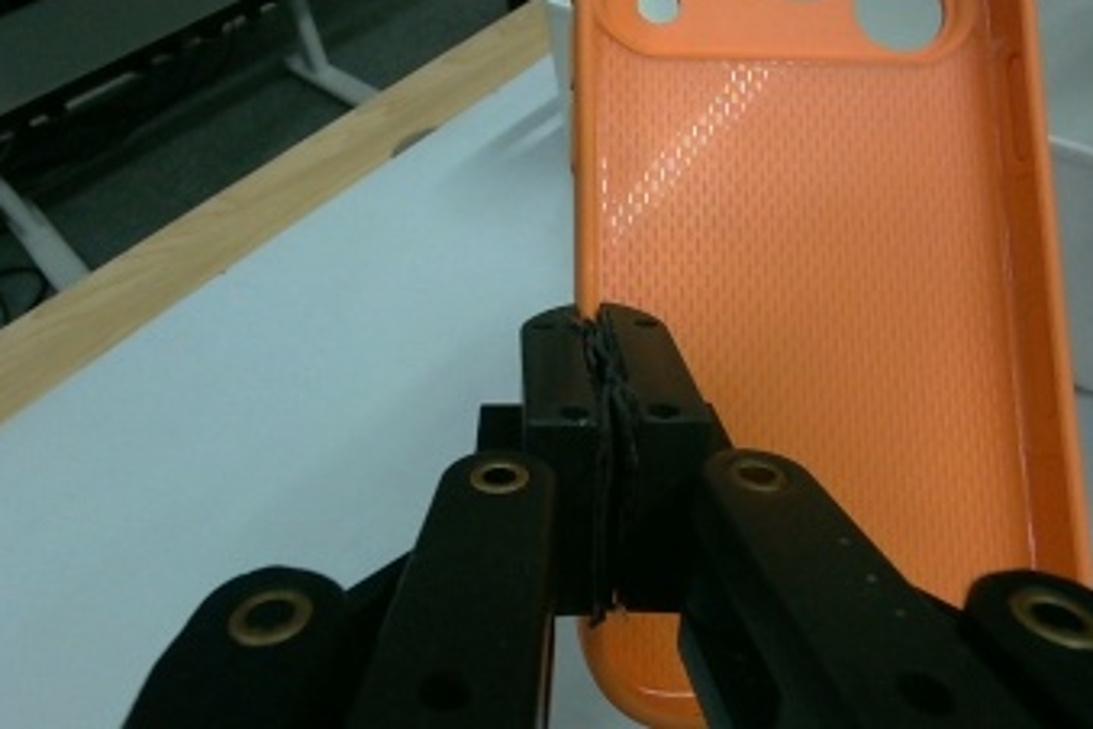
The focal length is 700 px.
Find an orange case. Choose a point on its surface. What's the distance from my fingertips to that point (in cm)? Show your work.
Where the fingertips would meet: pixel (582, 389), depth ~ 11.4 cm
Orange case: pixel (814, 198), depth ~ 10.5 cm
Forward = object depth - fingertip depth = 10.5 - 11.4 = -0.9 cm
Right of the fingertips ~ 3.4 cm
Down from the fingertips ~ -2.9 cm
Total distance = sqrt(forward**2 + right**2 + down**2) = sqrt((-0.9)**2 + 3.4**2 + (-2.9)**2) = 4.6 cm
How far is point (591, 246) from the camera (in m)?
0.097
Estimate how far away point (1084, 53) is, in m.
0.256
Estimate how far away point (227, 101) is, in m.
1.813
